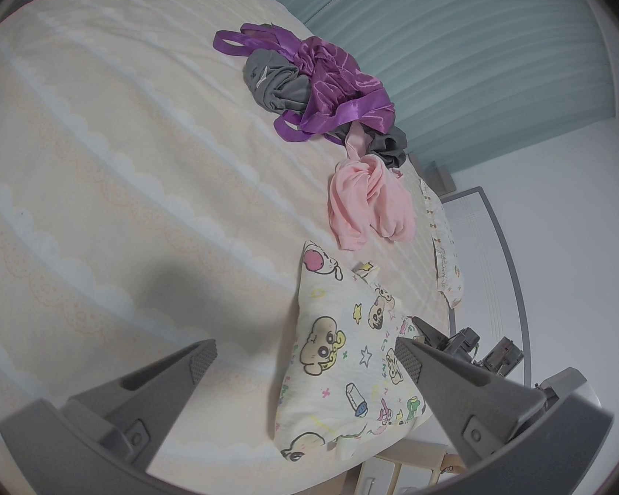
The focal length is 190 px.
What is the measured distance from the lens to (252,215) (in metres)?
0.172

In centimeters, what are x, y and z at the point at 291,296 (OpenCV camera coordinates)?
(-1.7, 4.7, 18.1)

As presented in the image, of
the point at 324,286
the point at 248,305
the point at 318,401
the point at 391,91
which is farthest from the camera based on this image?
the point at 391,91

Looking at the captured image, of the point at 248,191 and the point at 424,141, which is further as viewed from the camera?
the point at 424,141

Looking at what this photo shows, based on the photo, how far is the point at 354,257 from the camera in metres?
0.281

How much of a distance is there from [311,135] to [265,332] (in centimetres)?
27.8

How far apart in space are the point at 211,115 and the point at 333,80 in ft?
0.616

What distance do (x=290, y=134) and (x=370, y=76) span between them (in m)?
0.223

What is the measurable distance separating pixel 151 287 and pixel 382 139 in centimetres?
41.8

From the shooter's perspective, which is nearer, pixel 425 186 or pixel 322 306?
pixel 322 306

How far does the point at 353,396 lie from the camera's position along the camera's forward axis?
13.6 cm

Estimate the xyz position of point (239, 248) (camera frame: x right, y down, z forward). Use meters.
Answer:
(-0.058, 0.000, 0.153)

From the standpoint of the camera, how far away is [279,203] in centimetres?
20.1

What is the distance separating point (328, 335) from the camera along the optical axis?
141 mm

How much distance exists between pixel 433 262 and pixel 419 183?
56.9 cm

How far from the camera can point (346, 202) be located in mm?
257

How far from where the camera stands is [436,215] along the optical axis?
978 millimetres

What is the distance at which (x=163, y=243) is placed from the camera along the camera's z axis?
110 millimetres

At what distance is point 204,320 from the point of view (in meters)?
0.118

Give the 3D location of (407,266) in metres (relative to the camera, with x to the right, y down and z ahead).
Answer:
(0.257, 0.051, 0.471)

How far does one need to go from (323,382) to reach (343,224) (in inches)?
7.54

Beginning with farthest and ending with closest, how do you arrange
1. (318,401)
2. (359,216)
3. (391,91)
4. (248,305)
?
(391,91) > (359,216) > (248,305) > (318,401)

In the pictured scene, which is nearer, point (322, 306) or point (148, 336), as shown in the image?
point (148, 336)
